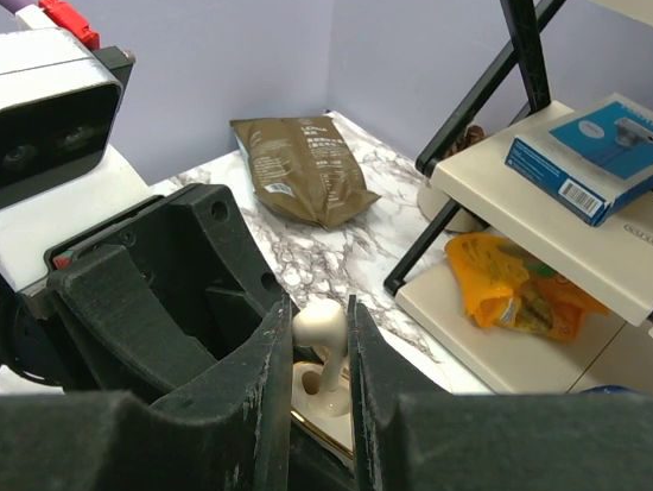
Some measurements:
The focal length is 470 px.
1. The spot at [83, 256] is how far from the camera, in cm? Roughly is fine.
Approximately 14 cm.
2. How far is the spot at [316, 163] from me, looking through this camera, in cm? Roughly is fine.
That's 77 cm.
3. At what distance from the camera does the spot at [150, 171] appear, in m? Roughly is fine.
The depth is 0.79 m.
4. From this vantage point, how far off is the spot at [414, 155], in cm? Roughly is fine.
About 87 cm.
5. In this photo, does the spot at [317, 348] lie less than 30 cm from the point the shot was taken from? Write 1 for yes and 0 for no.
1
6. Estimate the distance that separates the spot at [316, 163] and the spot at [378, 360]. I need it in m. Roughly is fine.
Straight line: 0.69 m.
